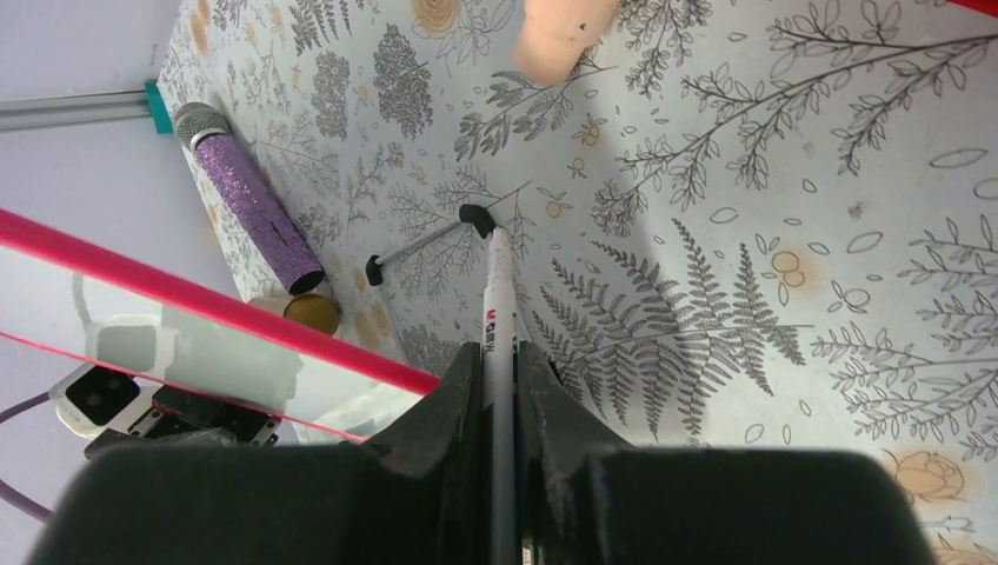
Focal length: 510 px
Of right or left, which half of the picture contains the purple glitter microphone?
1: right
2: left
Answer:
2
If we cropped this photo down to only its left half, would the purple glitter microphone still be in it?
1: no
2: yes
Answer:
2
